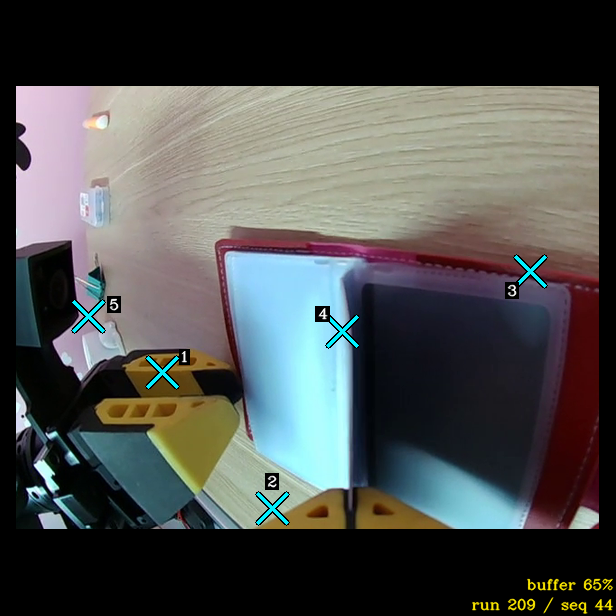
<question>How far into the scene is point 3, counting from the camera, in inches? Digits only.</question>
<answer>3.0</answer>
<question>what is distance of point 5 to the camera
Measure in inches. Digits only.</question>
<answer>22.9</answer>
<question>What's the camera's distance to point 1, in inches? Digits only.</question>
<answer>7.1</answer>
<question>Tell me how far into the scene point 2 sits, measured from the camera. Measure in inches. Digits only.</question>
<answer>8.2</answer>
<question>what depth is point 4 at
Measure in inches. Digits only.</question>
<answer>4.6</answer>
